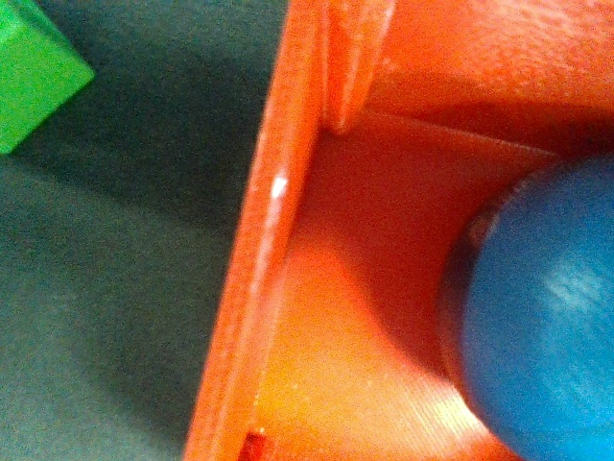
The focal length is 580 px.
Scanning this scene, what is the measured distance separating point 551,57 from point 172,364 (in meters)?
0.112

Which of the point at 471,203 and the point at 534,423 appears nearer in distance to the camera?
the point at 534,423

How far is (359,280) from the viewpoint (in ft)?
0.484

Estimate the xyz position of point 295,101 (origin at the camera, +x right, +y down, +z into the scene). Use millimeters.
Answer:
(-2, -15, 68)

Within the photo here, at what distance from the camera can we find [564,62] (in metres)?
0.089

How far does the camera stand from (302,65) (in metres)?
0.068

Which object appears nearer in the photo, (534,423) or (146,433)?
(534,423)

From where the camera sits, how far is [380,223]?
147 mm

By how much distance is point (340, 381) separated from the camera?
0.484ft

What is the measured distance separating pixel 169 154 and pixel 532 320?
0.096 meters

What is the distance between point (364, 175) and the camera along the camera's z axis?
0.147m

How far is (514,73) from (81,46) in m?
0.108

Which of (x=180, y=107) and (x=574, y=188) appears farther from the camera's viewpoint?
(x=180, y=107)

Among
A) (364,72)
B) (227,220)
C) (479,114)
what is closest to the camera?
(364,72)

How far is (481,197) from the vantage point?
0.147 meters

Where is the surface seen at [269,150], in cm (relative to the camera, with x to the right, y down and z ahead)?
(-0.5, -0.9, 6.8)

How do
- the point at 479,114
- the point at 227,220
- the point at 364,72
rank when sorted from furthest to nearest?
the point at 227,220, the point at 479,114, the point at 364,72

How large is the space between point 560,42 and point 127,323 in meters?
0.117

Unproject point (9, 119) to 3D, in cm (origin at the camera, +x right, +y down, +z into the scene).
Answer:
(-7.0, -2.6, 13.7)

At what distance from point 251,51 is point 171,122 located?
27mm

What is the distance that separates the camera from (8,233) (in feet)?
0.493

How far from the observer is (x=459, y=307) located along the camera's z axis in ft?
0.366

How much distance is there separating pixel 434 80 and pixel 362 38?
0.037 metres
